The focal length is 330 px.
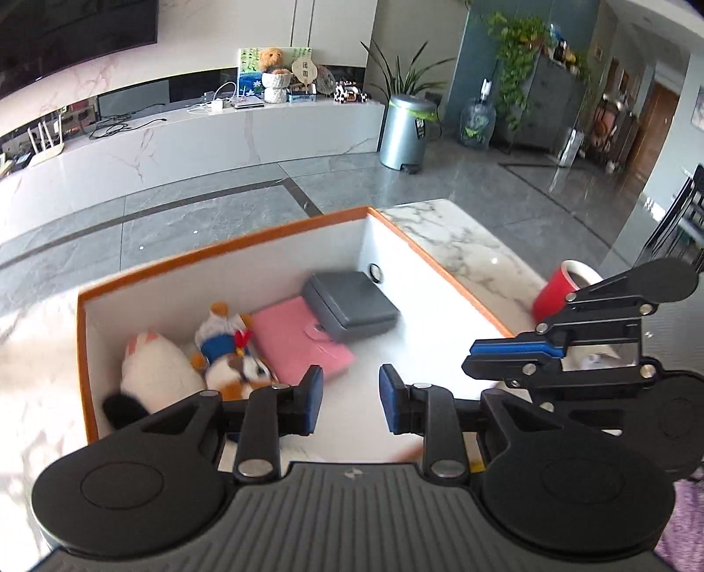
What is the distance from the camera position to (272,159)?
5.055 ft

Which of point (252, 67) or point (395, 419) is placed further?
point (252, 67)

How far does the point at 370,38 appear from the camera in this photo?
1.502 meters

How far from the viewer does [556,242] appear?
1.471 m

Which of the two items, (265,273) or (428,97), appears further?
(428,97)

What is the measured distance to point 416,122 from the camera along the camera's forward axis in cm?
149.1

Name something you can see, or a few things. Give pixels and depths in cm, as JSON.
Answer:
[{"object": "white plush toy", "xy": [154, 374], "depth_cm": 20.4}, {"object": "pink wallet", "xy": [299, 343], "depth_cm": 31.4}, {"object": "sailor-suited plush toy", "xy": [229, 348], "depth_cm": 26.2}, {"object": "grey case", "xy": [352, 304], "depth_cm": 32.4}, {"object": "box", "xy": [220, 253], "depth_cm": 26.2}, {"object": "red cup", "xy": [557, 295], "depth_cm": 36.3}]

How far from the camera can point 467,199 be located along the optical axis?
159.4 cm

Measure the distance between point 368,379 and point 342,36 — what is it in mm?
1887

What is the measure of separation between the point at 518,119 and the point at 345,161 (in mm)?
1604

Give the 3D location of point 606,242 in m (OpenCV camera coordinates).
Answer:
(1.678, -0.338, 1.667)

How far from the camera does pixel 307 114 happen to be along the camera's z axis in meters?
1.468

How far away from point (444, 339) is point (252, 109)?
4.815 feet

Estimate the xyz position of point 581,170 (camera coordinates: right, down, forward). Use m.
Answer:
(2.638, -1.413, 2.902)

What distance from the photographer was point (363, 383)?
0.313 metres

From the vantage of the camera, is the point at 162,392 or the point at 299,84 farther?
the point at 299,84

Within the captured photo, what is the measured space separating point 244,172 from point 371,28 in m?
1.147

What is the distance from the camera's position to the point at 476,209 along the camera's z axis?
1.528m
